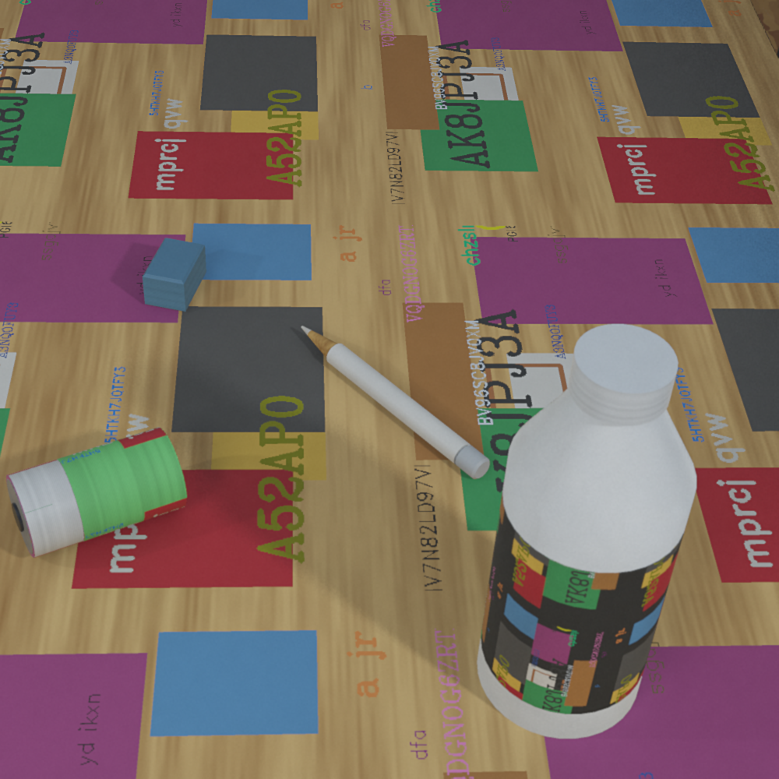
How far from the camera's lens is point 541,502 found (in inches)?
16.61

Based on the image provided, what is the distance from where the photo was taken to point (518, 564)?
1.456ft

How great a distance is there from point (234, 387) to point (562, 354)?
14.9cm

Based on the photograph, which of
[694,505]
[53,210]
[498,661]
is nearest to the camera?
[498,661]

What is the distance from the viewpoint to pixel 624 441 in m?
0.41

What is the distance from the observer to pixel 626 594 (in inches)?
17.17

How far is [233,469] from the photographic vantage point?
57.5 centimetres

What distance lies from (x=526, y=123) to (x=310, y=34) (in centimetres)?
15.1

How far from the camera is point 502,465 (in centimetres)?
58.4

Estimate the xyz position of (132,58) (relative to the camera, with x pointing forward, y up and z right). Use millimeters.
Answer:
(804, 189, -147)

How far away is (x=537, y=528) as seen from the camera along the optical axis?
16.79 inches

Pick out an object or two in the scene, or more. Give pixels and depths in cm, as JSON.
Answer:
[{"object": "bottle", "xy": [586, 540], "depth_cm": 41.8}, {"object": "pen", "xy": [402, 406], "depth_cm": 59.3}]

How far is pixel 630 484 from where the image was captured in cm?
41.2

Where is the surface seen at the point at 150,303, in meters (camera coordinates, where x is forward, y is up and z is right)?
(0.645, 0.040, -0.110)

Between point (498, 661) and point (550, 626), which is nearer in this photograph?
point (550, 626)

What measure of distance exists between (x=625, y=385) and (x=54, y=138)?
0.44 meters

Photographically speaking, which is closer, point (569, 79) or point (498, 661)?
point (498, 661)

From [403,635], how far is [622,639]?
0.10 meters
